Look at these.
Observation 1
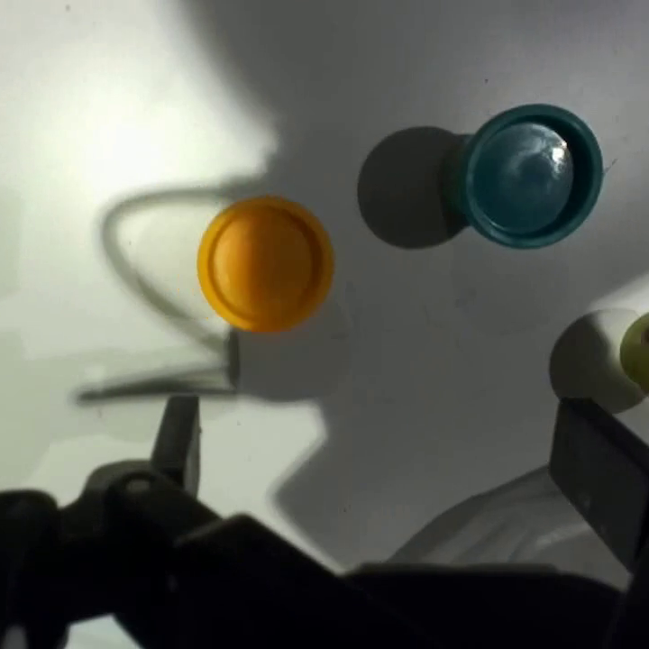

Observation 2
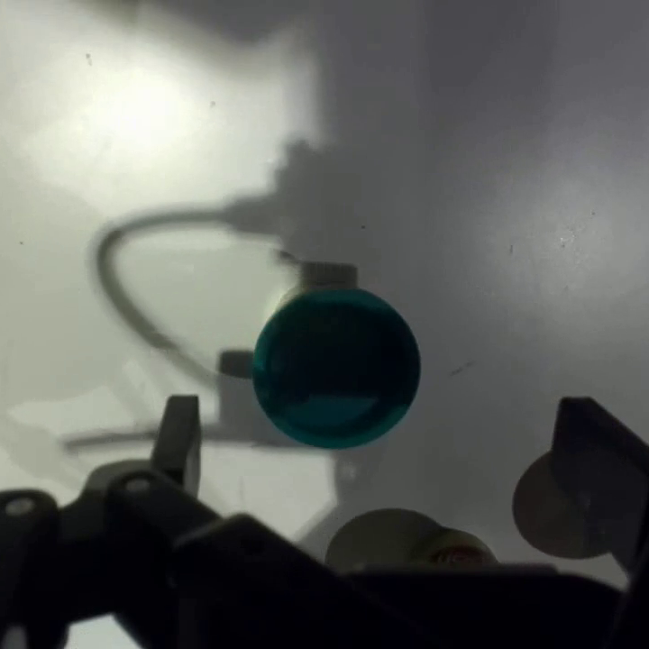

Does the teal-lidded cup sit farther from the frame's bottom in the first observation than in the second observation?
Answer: Yes.
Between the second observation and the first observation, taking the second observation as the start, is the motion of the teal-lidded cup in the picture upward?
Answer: Yes.
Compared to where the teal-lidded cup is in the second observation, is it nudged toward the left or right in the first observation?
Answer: Right.
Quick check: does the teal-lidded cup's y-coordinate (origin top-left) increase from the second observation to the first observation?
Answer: No.
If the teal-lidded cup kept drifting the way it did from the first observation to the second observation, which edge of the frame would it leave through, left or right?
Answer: Left.
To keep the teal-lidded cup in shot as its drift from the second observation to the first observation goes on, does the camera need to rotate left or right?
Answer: Right.
